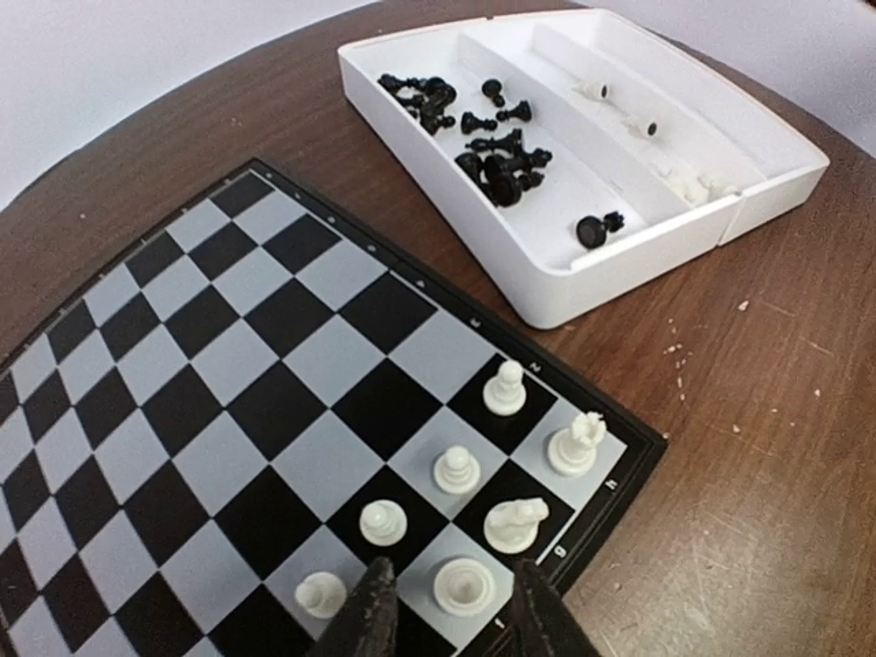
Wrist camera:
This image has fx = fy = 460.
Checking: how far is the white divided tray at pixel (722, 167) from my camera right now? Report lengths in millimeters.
259 mm.
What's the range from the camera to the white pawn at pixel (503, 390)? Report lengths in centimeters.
16.6 cm.
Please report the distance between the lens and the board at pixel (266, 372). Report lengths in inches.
7.1 in.
